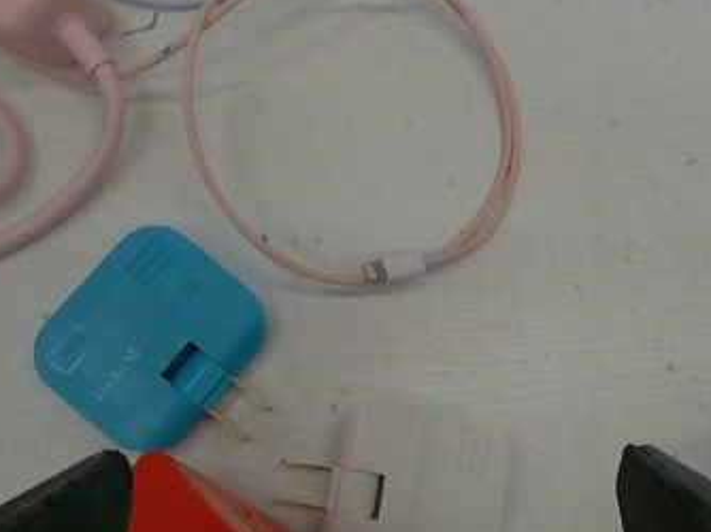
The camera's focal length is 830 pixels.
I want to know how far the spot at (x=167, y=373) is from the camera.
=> Approximately 27.1 cm.
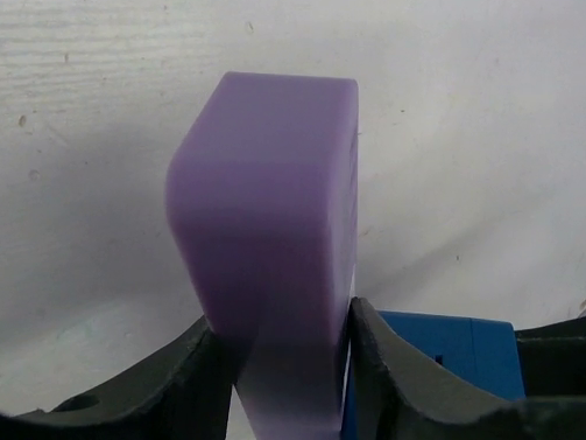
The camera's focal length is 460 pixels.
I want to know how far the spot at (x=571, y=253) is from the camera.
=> Approximately 46.1 cm.
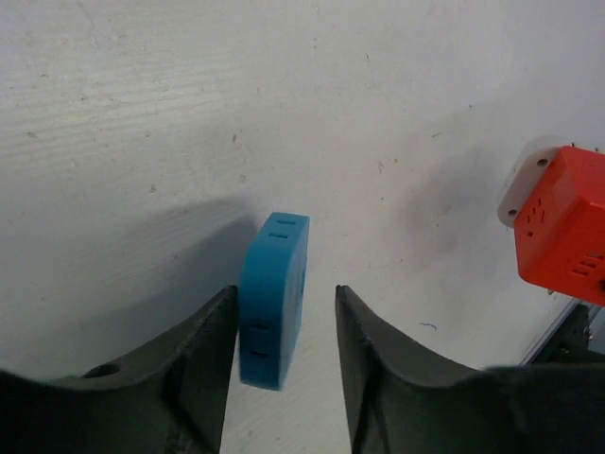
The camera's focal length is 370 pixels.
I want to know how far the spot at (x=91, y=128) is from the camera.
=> Approximately 13.7 cm.
